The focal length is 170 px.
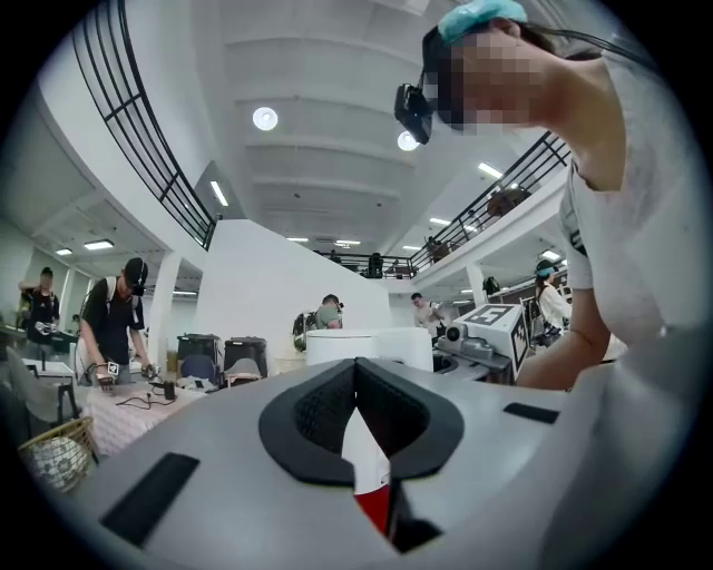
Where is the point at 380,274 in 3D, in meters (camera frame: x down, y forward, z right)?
(-0.258, 5.089, 0.772)

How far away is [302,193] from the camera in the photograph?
4273 mm

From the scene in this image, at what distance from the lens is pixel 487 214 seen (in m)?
2.99

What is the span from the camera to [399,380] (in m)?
0.08

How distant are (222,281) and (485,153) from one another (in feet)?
20.34

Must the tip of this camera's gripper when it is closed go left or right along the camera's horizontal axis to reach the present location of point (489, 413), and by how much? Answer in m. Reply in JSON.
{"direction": "right", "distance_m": 0.039}

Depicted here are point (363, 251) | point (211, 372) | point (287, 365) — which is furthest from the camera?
point (363, 251)

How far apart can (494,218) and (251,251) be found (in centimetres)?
489.0

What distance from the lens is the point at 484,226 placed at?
3188 mm

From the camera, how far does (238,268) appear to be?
256.4cm

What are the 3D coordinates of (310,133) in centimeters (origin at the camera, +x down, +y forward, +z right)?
(-326.8, 287.5, -97.6)

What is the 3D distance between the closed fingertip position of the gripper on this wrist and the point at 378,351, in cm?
4.5

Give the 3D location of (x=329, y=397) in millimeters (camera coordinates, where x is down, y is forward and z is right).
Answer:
(62, 79, -14)

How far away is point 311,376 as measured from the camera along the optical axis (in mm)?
82

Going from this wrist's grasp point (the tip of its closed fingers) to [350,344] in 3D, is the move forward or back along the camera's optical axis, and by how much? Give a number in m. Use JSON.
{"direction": "forward", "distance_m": 0.045}

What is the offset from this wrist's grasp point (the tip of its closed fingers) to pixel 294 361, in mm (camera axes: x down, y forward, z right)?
(1108, 2164, -900)

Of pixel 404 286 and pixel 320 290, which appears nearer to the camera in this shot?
pixel 320 290

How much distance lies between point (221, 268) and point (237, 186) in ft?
7.76

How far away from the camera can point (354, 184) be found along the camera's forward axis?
13.668 ft

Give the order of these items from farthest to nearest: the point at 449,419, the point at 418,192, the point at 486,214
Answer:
the point at 418,192, the point at 486,214, the point at 449,419

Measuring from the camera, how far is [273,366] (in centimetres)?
221.6

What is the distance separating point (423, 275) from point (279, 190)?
4639 millimetres

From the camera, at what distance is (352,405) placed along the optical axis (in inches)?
3.84

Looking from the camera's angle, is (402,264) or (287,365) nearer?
(287,365)

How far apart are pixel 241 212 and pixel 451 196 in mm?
5916

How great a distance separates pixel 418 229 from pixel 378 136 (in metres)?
3.26

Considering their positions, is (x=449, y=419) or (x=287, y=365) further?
(x=287, y=365)
